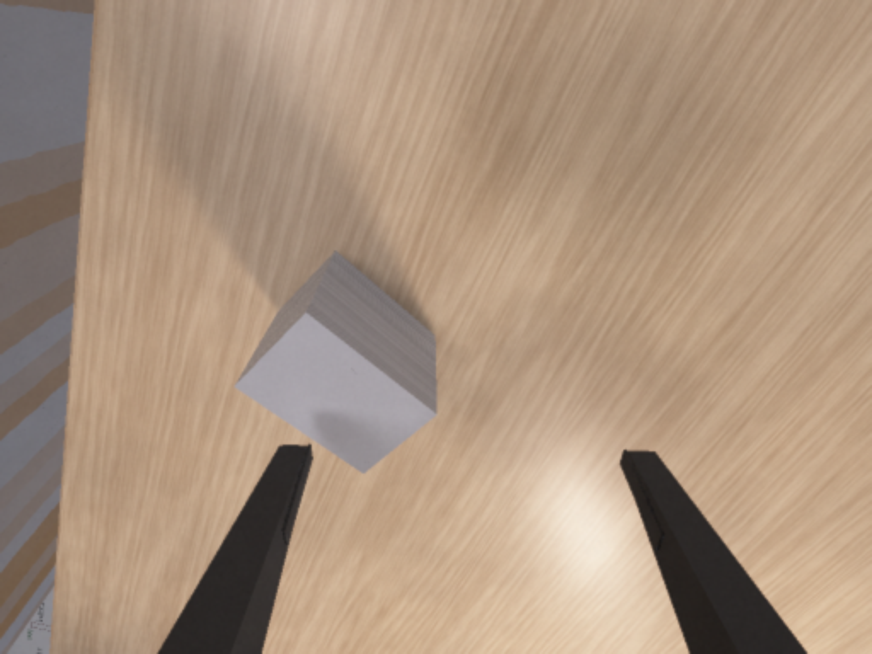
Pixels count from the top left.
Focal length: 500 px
If you want to line up with the block, is it a left or a right move? -> left
To point my fingers straight at the block, up or down in my image? -> up
How far off is point (x=130, y=327) from the hand's fingertips (centimetres)? -> 13.2 centimetres
Give the lateral move that would center the gripper on point (x=443, y=128). Give it in centimetres. -> 0.6 centimetres to the left
If I wanted my jaws lined up with point (x=711, y=11), how far would I slide sideways (centimetres)? -> 6.6 centimetres to the right
How far forward along the gripper's pointing direction does the block sit relative to the gripper's fingertips (centimetres)? -> 1.7 centimetres
